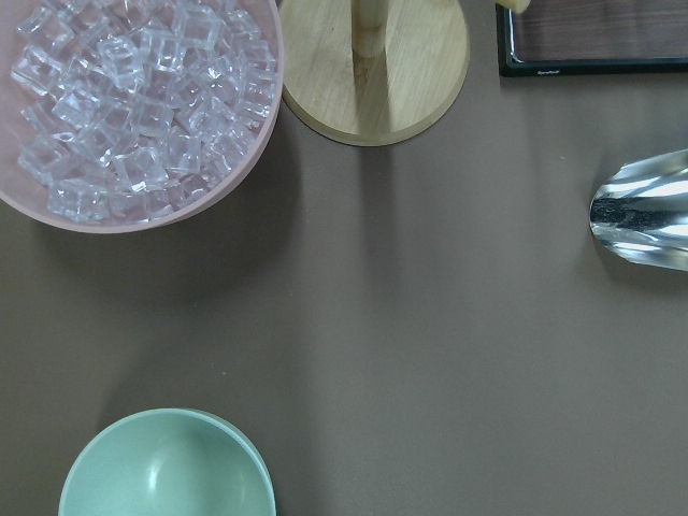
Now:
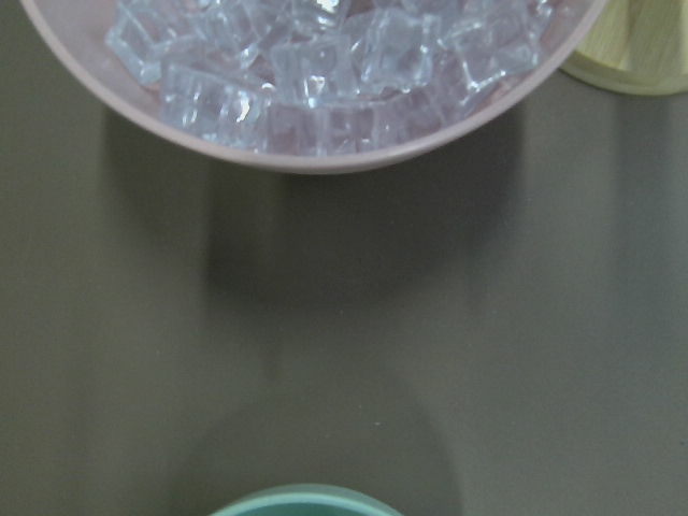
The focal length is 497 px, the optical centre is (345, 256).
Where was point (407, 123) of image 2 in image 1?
[193, 193]
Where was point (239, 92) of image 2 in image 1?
[91, 190]
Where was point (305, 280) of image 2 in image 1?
[170, 287]
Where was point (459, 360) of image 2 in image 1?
[272, 327]
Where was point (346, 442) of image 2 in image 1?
[205, 386]
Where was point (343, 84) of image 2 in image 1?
[158, 174]
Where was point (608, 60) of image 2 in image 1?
[345, 128]
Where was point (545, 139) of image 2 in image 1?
[314, 181]
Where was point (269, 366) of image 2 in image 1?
[152, 344]
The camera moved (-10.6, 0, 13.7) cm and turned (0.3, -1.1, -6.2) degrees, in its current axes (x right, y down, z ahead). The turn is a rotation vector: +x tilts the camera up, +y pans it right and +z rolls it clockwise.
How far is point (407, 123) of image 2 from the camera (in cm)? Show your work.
In image 1: (193, 193)
Lens distortion: small
Corrected for the turn = (193, 193) rotated by (-0.3, 1.1, 6.2) degrees = (211, 181)
Parallax in x = 211 - 407 = -196 px
Pixels from centre = 211 - 345 = -134 px
Depth = (focal length * move right - pixels from centre * move ahead) / parallax = (497 * (-10.6) - (-134) * 13.7) / (-196) = (-5268.2 - (-1835.8)) / (-196) = -3432.4 / (-196) = 17.5 cm
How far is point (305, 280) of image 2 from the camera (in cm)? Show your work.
In image 1: (170, 287)
Lens distortion: small
Corrected for the turn = (170, 287) rotated by (-0.3, 1.1, 6.2) degrees = (178, 271)
Parallax in x = 178 - 305 = -127 px
Pixels from centre = 178 - 345 = -167 px
Depth = (focal length * move right - pixels from centre * move ahead) / parallax = (497 * (-10.6) - (-167) * 13.7) / (-127) = (-5268.2 - (-2287.9)) / (-127) = -2980.3 / (-127) = 23.5 cm
